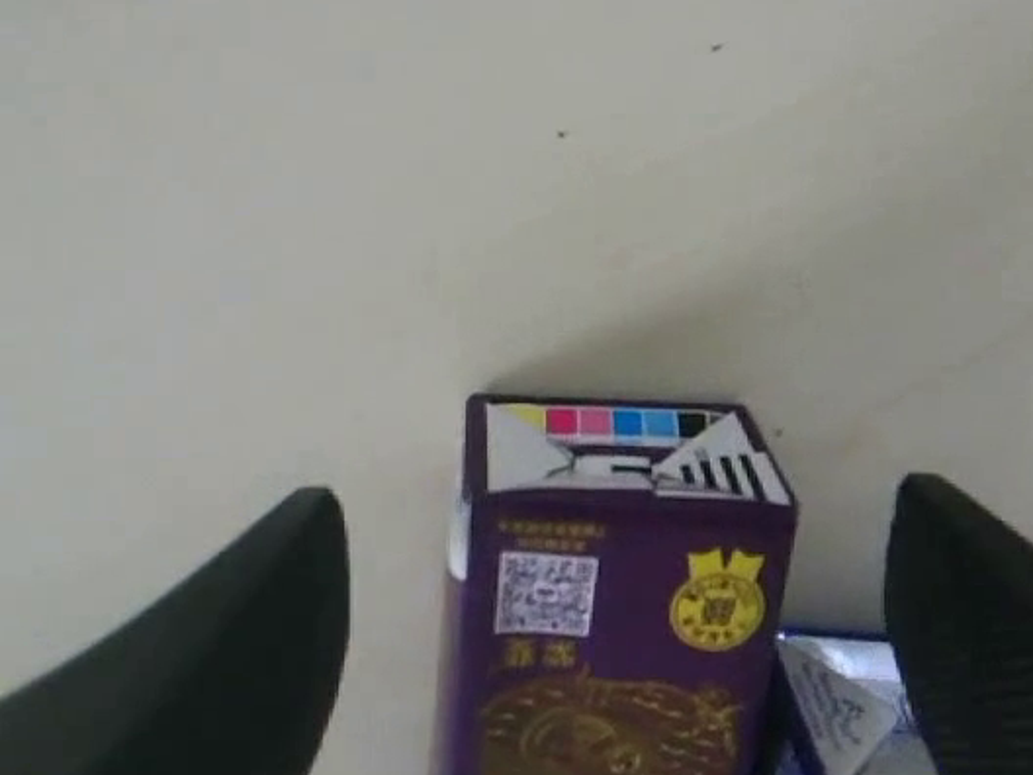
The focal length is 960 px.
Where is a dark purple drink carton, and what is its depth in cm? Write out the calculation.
Pixel: (617, 629)
Opposite edges: (446, 592), (780, 618)
Apparent span = sqrt((780 - 446)^2 + (618 - 592)^2) = 335 px
Real span ≈ 4.9 cm
Distance = focal length * real span / apparent span = 960 * 4.9 / 335 = 14.0 cm
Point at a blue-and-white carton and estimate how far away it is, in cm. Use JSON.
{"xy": [842, 725], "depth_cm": 15.9}
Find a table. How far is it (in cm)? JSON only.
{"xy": [589, 120], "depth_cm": 14.8}
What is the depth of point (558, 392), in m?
0.162
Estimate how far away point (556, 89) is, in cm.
14.6
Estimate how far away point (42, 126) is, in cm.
13.9
